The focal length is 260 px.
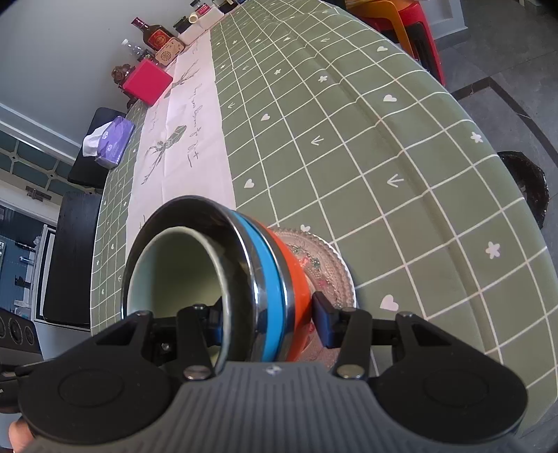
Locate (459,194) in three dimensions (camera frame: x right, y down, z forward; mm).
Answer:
(158, -34, 181)

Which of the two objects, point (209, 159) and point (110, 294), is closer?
point (209, 159)

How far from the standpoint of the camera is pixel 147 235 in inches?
5.95

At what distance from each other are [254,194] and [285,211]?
2.17 inches

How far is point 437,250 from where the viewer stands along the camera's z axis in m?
0.182

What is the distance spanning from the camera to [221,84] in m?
0.472

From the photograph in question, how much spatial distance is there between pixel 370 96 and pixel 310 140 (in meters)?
0.092

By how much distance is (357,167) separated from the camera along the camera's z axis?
0.246 m

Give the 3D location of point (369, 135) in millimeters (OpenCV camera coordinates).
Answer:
(99, -104, 248)

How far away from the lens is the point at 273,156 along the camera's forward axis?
31.6 centimetres

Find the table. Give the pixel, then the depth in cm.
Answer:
[383,146], 23.5 cm

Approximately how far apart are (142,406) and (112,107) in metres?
1.395

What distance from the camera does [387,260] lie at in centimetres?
20.5

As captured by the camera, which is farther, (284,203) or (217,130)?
(217,130)

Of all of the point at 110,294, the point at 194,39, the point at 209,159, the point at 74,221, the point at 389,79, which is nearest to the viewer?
the point at 389,79

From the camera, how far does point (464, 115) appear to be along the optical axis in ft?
0.633

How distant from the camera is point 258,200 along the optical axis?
1.008ft

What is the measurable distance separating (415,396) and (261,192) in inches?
11.12

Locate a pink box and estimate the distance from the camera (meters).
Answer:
[148,83], 0.651 meters

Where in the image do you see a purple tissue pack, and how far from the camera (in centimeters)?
[111,143], 67.3 centimeters
